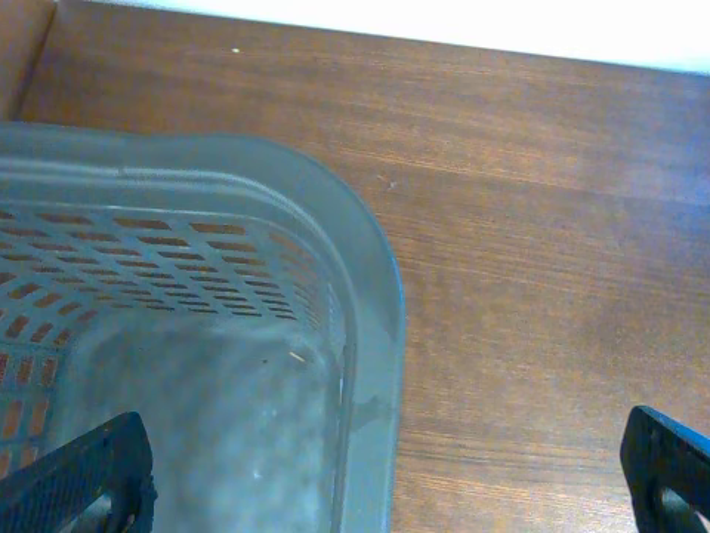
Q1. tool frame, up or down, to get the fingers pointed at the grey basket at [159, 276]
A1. down

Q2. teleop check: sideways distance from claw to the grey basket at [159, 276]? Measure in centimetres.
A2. left 14.9 cm

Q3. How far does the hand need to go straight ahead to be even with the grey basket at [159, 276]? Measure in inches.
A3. 8.1 in

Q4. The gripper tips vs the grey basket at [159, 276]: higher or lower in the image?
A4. lower

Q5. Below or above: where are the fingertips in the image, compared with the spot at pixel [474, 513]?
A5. above

